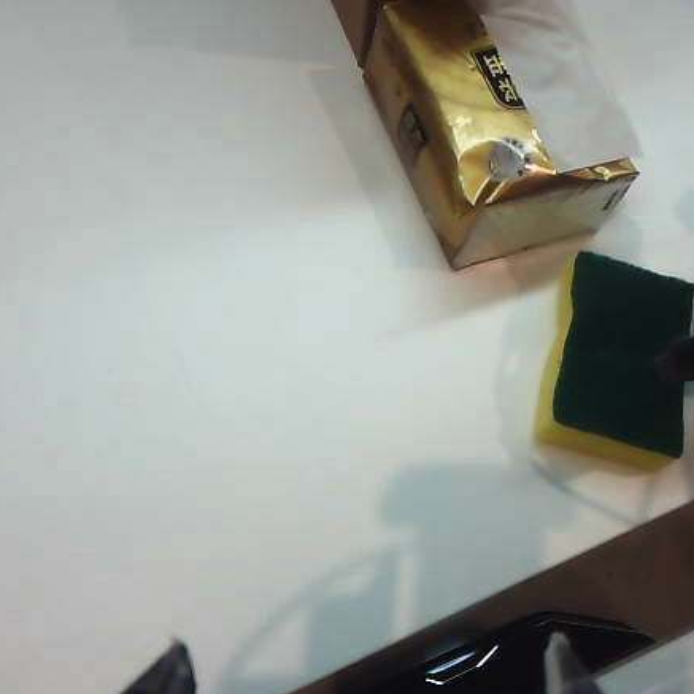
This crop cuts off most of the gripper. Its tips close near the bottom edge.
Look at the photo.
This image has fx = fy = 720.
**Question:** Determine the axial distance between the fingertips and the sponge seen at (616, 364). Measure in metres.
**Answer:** Approximately 0.266 metres.

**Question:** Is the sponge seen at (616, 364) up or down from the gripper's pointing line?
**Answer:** Down.

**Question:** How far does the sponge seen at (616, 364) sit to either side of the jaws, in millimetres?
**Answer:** Right by 98 millimetres.

